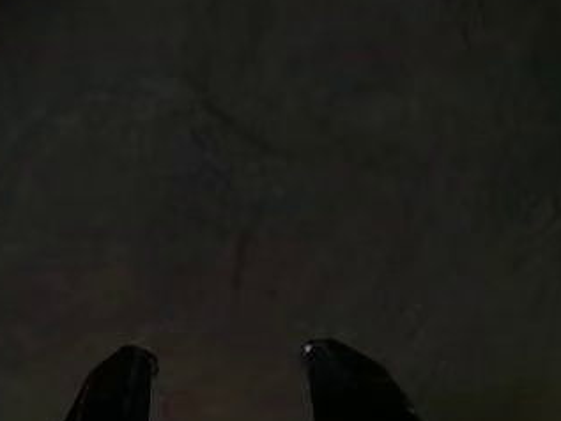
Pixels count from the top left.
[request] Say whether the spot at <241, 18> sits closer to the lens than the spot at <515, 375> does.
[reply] yes
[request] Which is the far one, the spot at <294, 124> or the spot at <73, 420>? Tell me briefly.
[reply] I'd go with the spot at <294, 124>.
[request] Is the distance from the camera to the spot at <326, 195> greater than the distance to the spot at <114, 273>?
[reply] yes
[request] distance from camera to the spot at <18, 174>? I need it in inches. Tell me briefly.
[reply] Roughly 6 inches from the viewpoint.
